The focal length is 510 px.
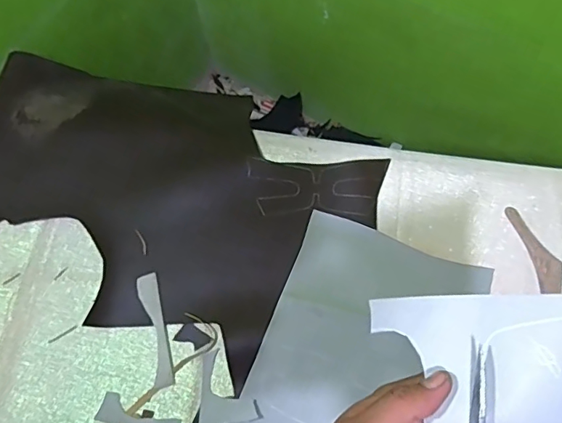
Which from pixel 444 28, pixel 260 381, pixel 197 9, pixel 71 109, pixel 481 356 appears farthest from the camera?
pixel 197 9

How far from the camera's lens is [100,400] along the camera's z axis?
0.69 meters

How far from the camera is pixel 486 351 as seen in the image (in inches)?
11.59

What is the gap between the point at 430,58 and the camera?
118.6cm

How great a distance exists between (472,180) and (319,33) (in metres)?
0.68

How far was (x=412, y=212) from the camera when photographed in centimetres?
75.9

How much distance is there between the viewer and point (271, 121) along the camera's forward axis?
1.58 m

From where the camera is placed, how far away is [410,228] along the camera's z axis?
29.71 inches

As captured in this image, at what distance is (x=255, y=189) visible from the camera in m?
0.78

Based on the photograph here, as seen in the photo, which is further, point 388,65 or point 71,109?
point 388,65

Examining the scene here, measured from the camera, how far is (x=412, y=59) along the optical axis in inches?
48.17

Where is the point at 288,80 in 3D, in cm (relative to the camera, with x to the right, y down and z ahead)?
(2.3, -38.2, 151.6)

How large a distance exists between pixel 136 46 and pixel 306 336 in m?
0.94

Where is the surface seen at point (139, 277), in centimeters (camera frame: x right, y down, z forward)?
(-20.2, 9.4, 73.6)

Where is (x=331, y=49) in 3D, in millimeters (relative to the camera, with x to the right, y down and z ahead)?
(130, -412, 1325)

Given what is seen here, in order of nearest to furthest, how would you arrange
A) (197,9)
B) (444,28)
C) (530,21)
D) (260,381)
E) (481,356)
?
(481,356), (260,381), (530,21), (444,28), (197,9)

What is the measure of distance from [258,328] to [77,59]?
0.81 m

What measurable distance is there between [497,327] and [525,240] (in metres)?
0.50

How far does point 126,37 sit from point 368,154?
77.5cm

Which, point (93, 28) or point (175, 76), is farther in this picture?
point (175, 76)

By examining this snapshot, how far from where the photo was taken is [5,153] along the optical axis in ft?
2.62

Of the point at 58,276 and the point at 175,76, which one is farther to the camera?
the point at 175,76

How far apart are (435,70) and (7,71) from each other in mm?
892
